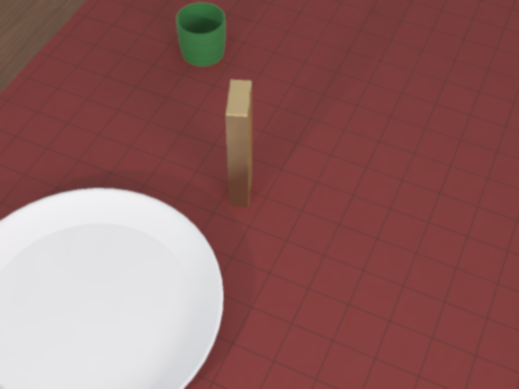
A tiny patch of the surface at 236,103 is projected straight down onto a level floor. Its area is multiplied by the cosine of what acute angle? 0 degrees
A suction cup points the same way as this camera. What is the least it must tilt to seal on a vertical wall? 53 degrees
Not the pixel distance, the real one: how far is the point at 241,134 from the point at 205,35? 0.240 m
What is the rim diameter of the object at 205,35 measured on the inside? 0.059 m
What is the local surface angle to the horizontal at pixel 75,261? 0 degrees
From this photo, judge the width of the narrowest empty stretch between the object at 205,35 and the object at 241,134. 0.179 m
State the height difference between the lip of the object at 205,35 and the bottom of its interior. 0.054 m
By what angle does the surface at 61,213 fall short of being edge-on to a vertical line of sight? 58 degrees
